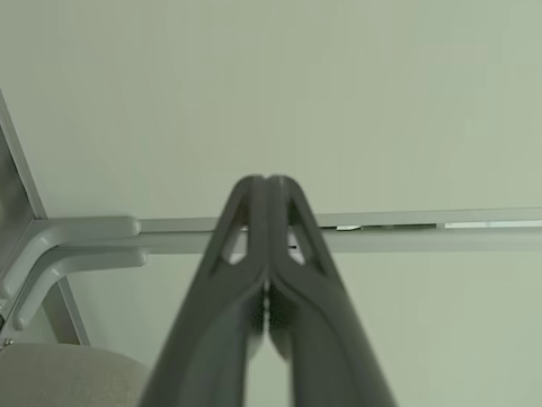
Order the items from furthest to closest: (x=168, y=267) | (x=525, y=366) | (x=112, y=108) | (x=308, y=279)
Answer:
(x=525, y=366), (x=168, y=267), (x=112, y=108), (x=308, y=279)

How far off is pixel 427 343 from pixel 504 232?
284 millimetres

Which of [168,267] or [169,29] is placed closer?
[169,29]

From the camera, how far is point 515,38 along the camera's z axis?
0.715 m

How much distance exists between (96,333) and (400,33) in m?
0.796

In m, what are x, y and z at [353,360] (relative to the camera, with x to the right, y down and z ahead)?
(0.010, 0.019, 0.070)

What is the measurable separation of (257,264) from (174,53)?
70.2cm

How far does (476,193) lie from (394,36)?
0.972 feet

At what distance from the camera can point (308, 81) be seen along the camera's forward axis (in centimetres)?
76.0

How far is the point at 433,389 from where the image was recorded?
116.7 cm

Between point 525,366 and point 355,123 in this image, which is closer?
point 355,123

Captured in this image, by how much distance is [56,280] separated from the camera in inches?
37.31

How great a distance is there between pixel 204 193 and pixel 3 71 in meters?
0.345

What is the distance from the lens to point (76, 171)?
86.1cm

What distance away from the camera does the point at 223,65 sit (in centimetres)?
74.7

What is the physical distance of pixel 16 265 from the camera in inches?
33.30

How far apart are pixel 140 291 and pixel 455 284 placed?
562 mm

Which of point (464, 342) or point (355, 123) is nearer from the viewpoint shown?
point (355, 123)

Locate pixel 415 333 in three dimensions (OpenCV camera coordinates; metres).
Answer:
(0.271, 0.242, 1.067)

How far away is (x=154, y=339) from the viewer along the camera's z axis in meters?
1.098

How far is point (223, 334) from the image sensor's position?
0.240 feet

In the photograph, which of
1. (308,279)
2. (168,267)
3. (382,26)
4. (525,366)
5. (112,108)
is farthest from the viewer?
(525,366)

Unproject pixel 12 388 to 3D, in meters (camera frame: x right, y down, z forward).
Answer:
(-0.310, 0.223, 0.666)
